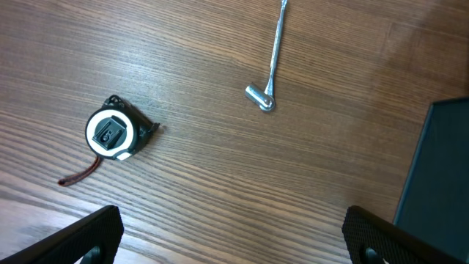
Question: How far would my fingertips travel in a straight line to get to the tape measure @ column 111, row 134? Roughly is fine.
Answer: 18 centimetres

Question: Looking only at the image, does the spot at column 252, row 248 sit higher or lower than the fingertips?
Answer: lower

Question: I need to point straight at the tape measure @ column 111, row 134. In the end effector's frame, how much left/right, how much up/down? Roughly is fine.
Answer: 12 centimetres to the left, then 3 centimetres down

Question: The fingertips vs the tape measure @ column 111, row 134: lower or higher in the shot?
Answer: lower

